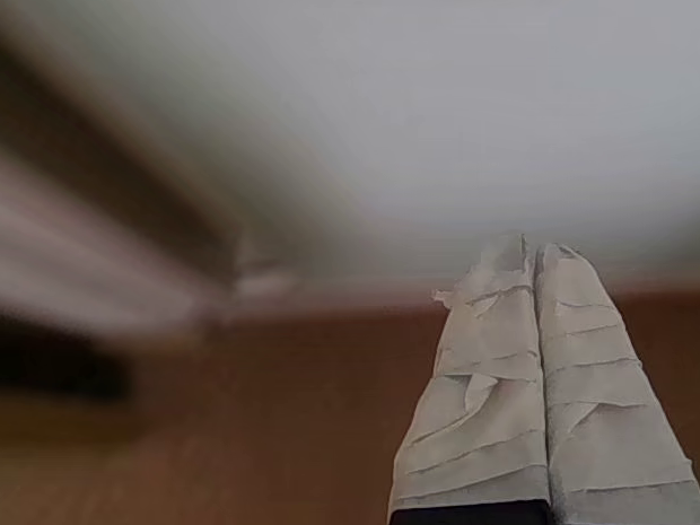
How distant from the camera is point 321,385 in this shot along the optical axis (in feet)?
2.455

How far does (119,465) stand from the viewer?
2.451ft

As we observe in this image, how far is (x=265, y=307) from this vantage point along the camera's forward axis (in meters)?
0.768

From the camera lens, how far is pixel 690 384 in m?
0.708

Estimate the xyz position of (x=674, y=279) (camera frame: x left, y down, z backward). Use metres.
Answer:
(-0.319, 0.016, -0.679)

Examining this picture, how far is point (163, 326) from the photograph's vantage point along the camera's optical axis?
76.4 centimetres

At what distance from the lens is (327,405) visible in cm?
74.2

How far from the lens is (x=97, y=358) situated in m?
0.762

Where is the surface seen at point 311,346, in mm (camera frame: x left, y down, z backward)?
(36, 85, -759)

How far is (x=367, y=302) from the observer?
0.765 m

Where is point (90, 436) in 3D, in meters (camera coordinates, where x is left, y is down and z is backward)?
(0.249, 0.171, -0.751)

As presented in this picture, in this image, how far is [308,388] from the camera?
0.748 m
